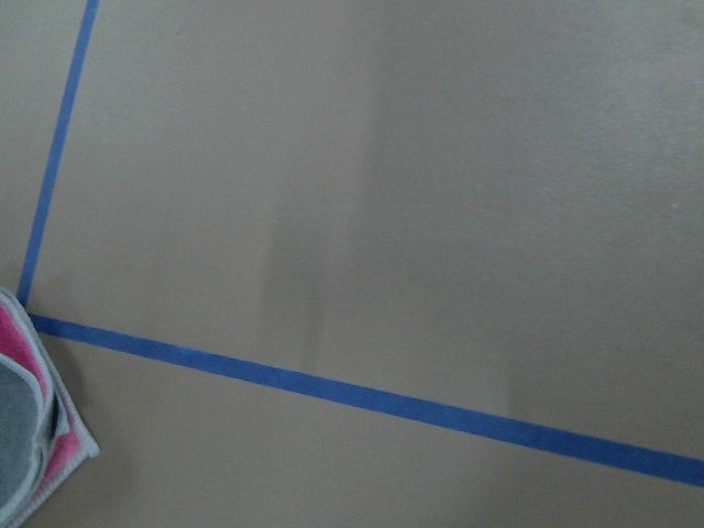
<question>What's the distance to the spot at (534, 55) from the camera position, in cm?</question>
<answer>That's 24.1 centimeters.</answer>
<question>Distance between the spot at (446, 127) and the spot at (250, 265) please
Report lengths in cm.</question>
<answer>It's about 12.3 centimeters.</answer>
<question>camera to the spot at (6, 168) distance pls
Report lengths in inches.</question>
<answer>Roughly 13.2 inches.</answer>
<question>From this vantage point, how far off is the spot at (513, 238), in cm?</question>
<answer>23.1 centimeters, roughly.</answer>
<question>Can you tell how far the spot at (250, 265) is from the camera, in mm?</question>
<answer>It's about 270 millimeters away.</answer>
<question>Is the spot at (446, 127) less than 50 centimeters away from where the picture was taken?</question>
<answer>yes</answer>
